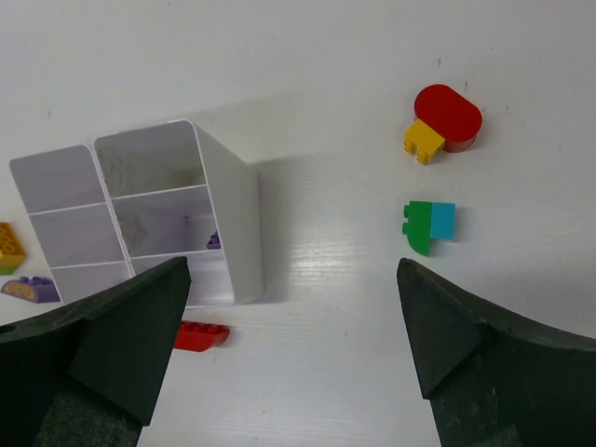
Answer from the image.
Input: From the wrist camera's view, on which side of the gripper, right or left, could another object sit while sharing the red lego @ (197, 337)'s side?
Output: Left
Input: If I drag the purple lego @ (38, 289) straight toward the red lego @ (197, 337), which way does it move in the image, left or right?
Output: Right
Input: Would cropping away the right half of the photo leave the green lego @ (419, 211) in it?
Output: No
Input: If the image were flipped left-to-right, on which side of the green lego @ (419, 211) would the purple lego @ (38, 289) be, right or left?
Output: Right
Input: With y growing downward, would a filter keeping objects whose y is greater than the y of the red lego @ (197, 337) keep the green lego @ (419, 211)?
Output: No
